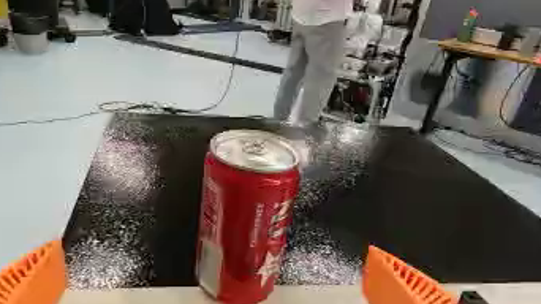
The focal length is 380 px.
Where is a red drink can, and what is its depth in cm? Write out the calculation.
Position in the image: (245, 222)
Edge pixels: (200, 213), (290, 222)
Span in pixels = sqrt((290 - 200)^2 + (222 - 213)^2) = 90 px
Actual span: about 5.7 cm
Distance from the camera = focal length * actual span / span in pixels = 380 * 5.7 / 90 = 24.1 cm
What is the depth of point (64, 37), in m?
4.656
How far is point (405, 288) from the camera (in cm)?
14.6
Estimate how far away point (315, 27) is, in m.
2.099
